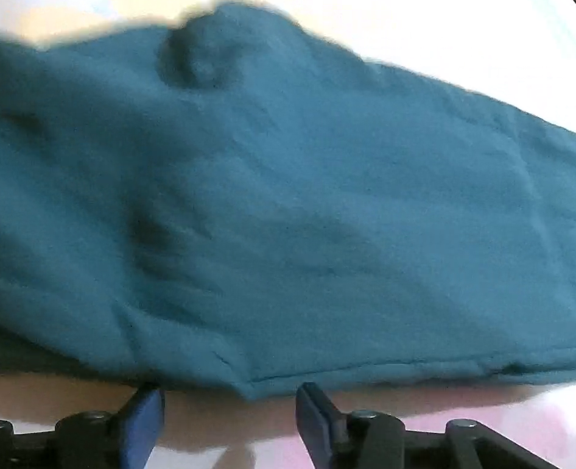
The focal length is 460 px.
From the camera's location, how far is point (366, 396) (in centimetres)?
17.2

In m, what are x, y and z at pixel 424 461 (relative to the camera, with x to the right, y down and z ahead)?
(0.030, 0.046, 0.084)

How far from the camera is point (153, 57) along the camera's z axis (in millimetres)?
173

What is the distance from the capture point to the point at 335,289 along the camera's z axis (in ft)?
0.52

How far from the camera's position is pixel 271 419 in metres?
0.17

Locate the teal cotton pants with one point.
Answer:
[235, 200]

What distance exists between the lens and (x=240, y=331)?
0.464ft

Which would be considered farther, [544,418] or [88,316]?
[544,418]

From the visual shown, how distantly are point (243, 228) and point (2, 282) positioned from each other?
3.21 inches

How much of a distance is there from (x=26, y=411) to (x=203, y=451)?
0.221 feet

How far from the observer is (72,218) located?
5.58 inches

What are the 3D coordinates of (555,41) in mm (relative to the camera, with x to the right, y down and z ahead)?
(385, -287, 528)

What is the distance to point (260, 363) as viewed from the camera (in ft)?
0.46

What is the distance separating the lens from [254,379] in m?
0.14

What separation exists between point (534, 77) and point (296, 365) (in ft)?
1.43

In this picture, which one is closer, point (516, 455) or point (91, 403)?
point (516, 455)

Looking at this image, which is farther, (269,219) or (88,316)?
(269,219)

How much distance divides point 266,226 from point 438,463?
3.73 inches
